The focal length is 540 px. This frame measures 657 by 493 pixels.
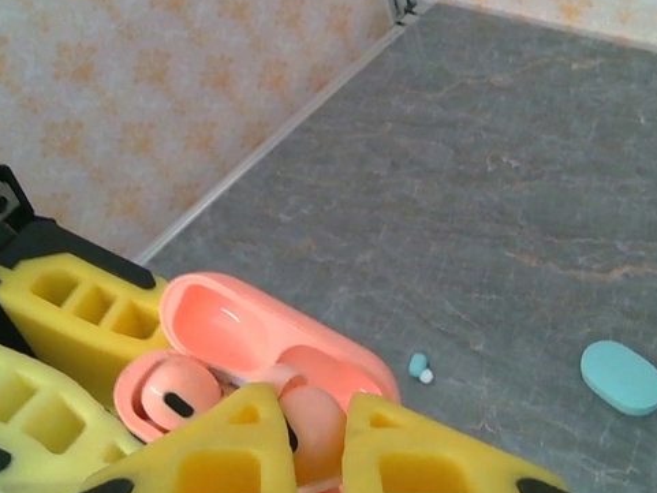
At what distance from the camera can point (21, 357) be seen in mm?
123

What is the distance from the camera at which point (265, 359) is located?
12.0 centimetres

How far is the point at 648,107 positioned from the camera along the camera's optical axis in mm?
565

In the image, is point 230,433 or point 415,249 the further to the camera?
point 415,249

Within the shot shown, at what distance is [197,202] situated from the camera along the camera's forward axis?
0.810 meters

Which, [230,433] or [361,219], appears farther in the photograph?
[361,219]

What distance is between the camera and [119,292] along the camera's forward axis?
14.1 cm

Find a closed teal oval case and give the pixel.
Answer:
[622, 377]

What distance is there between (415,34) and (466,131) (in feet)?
0.765

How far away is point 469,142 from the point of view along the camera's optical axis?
0.623 metres

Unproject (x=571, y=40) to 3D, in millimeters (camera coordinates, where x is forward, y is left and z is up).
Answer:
(662, -308, 261)

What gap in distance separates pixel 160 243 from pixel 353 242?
277 mm

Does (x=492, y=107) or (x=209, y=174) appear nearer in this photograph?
(x=492, y=107)

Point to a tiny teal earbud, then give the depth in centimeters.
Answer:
(421, 366), 47.8 centimeters

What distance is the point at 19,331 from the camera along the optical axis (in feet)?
0.452

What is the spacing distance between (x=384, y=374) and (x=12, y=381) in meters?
0.083

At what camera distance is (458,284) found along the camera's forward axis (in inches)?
20.62

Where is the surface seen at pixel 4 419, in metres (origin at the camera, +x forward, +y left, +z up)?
(0.116, 0.070, -0.038)

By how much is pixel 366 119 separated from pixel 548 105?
0.225 meters
